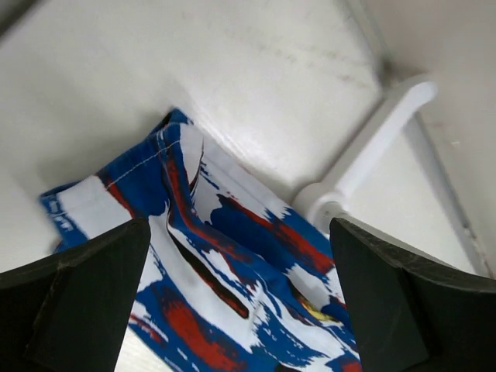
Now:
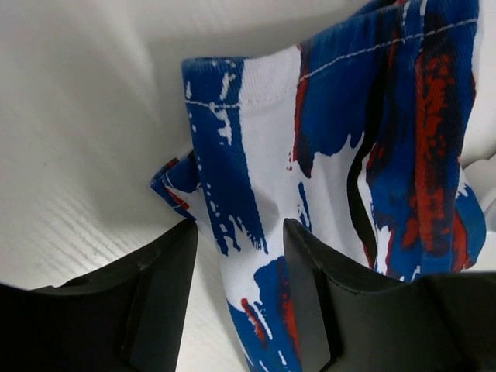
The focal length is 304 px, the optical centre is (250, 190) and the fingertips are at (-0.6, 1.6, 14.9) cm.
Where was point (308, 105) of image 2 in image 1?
[128, 194]
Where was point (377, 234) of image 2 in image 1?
[206, 256]
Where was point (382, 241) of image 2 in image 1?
[217, 259]
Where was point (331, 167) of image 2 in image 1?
[162, 221]
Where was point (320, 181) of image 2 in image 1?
[157, 231]
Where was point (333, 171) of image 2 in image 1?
[163, 224]
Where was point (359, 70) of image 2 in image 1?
[153, 167]
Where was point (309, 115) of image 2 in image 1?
[134, 198]
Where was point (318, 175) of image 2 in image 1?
[155, 228]
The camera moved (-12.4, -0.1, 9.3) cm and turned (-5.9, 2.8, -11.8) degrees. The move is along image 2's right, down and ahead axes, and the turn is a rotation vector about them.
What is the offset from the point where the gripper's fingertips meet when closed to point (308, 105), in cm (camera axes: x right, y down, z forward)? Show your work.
Same point in image 1: (128, 194)
Lens distortion: small
Corrected for the turn = (128, 194) rotated by (5.9, -2.8, 11.8) degrees = (114, 135)
Disparity in x = 114 − 308 = -194 px
Pixels from centre = 114 − 250 = -136 px
Depth = (focal length × move right − pixels from centre × move ahead) ÷ disparity = (304 × (-12.4) − (-136) × 9.3) ÷ (-194) = (-3769.6 − (-1264.8)) ÷ (-194) = -2504.8 ÷ (-194) = 12.9 cm
Right of the camera = (x − centre x) × depth ÷ focal length = (308 − 250) × 12.9 ÷ 304 = 2.5 cm
Down from the camera = (y − centre y) × depth ÷ focal length = (105 − 190) × 12.9 ÷ 304 = -3.6 cm
Offset = (right, down, depth) − fingertips = (2.5, -3.6, 12.9) − (-0.6, 1.6, 14.9) = (3.1, -5.2, -2.0) cm
Between the fingers? no
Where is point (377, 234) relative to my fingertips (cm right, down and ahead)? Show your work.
Same point in image 1: (206, 256)
Lens distortion: small
Corrected for the turn = (206, 256) rotated by (5.9, -2.8, 11.8) degrees = (182, 213)
Disparity in x = 182 − 377 = -195 px
Pixels from centre = 182 − 250 = -68 px
Depth = (focal length × move right − pixels from centre × move ahead) ÷ disparity = (304 × (-12.4) − (-68) × 9.3) ÷ (-195) = (-3769.6 − (-632.4)) ÷ (-195) = -3137.2 ÷ (-195) = 16.1 cm
Right of the camera = (x − centre x) × depth ÷ focal length = (377 − 250) × 16.1 ÷ 304 = 6.7 cm
Down from the camera = (y − centre y) × depth ÷ focal length = (234 − 190) × 16.1 ÷ 304 = 2.3 cm
Offset = (right, down, depth) − fingertips = (6.7, 2.3, 16.1) − (-0.6, 1.6, 14.9) = (7.3, 0.7, 1.2) cm
Between the fingers? no
